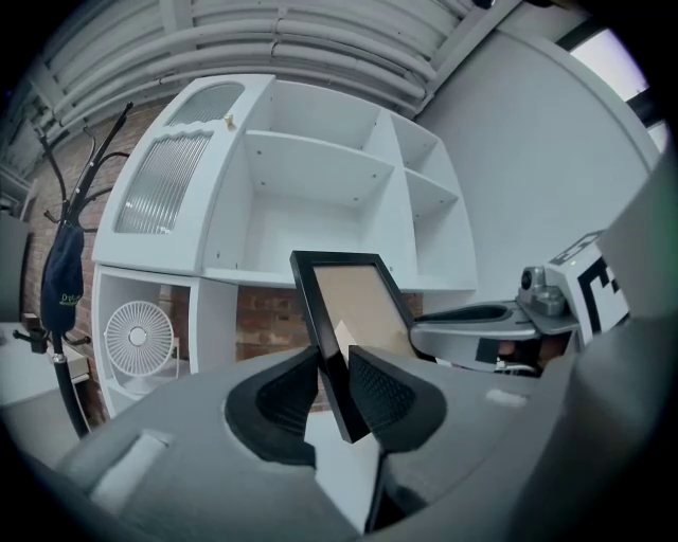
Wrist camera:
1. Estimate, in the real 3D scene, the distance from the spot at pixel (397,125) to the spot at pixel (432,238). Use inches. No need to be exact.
19 in
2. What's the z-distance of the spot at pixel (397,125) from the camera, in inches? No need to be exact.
19 in
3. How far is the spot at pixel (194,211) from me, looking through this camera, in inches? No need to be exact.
8 in
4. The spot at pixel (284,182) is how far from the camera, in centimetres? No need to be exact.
45 cm
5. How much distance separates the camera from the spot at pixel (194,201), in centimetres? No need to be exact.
21 cm
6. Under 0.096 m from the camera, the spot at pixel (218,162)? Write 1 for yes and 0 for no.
0
